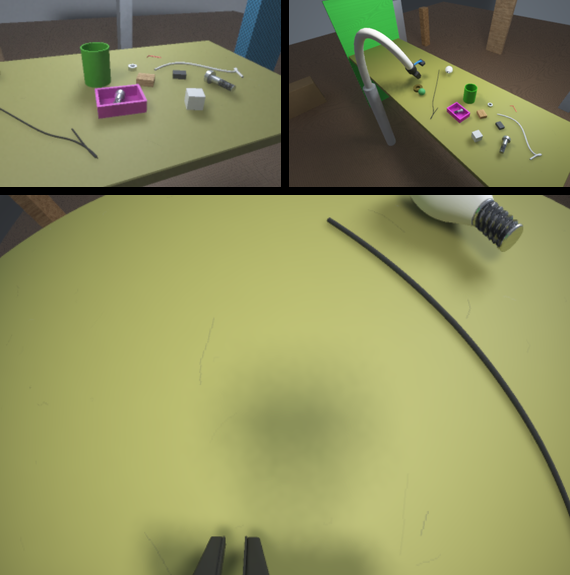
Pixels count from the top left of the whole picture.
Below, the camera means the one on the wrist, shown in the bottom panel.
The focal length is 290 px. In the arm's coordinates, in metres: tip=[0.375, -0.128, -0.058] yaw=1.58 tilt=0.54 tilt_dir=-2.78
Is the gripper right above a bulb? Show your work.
Bulb: pixel (467, 208)
Spot straight below the gripper: (242, 535)
Error right in the image ≈ 0.143 m
Error up in the image ≈ 0.172 m
Image right, in the arm's axes = (cos(yaw), sin(yaw)) = (cos(1.58), sin(1.58)) = (-0.009, 1.000)
Image up, in the arm's axes = (-sin(yaw), cos(yaw)) = (-1.000, -0.009)
Move = error right × image right + error up × image up = 0.143 × (-0.009, 1.000) + 0.172 × (-1.000, -0.009) = (-0.173, 0.141) m
New position = tip + move = (0.375, -0.128) + (-0.173, 0.141) = (0.202, 0.013) m
Length of the move = √((-0.173)² + 0.141²) = 0.223 m
Lined up (within 0.02 m)? 0.223 ≥ 0.02, so no
